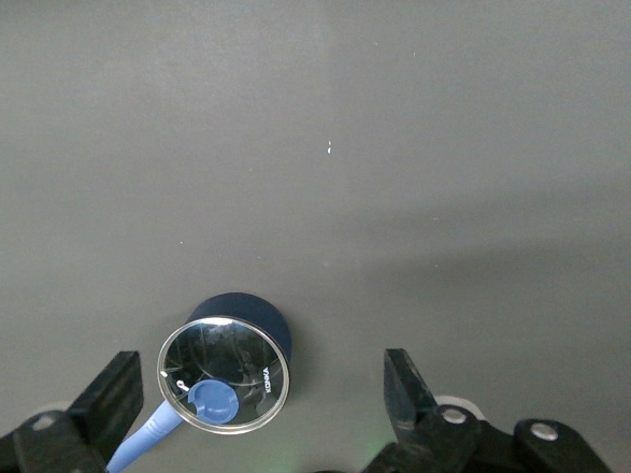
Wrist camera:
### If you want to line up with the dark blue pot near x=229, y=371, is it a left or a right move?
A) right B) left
B

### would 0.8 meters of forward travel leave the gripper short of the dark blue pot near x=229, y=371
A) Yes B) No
B

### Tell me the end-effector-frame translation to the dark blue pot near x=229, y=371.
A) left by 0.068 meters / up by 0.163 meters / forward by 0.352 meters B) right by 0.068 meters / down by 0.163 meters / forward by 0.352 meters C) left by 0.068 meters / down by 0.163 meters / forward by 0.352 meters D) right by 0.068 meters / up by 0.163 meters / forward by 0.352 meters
C

